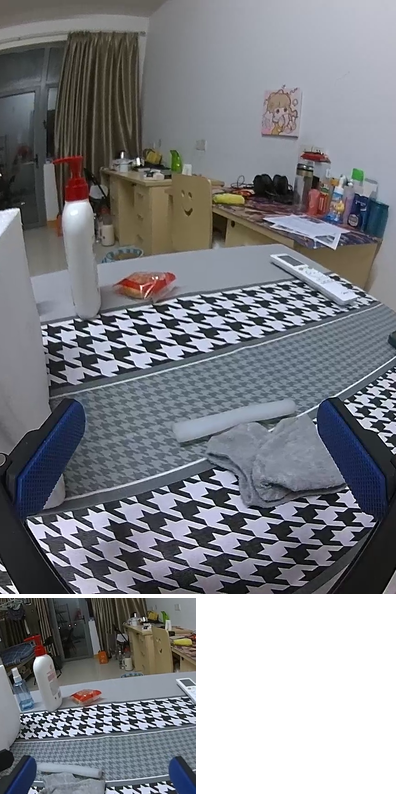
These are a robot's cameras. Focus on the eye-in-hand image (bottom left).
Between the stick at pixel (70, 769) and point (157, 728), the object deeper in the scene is point (157, 728).
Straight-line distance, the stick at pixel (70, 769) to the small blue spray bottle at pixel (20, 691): 31 cm.
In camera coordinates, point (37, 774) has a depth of 26 cm.
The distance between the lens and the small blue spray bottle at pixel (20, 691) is 46 cm.
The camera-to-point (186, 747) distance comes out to 26 cm.
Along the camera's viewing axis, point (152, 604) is 286 cm out.
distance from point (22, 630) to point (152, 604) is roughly 281 cm
